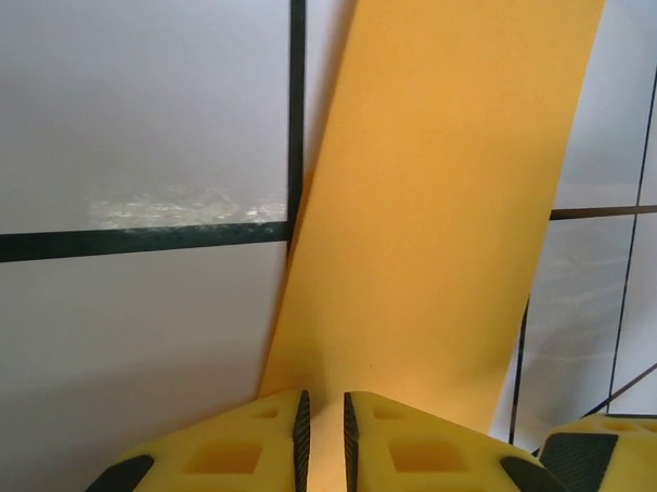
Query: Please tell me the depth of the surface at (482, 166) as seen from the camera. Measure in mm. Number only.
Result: 124
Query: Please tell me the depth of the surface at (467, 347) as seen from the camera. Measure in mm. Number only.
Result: 132
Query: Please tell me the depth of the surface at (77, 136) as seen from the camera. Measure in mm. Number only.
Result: 63
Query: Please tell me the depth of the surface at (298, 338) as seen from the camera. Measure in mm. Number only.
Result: 92
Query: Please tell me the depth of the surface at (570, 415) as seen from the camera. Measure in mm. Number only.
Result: 195
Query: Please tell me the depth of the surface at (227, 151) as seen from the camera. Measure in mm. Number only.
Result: 78
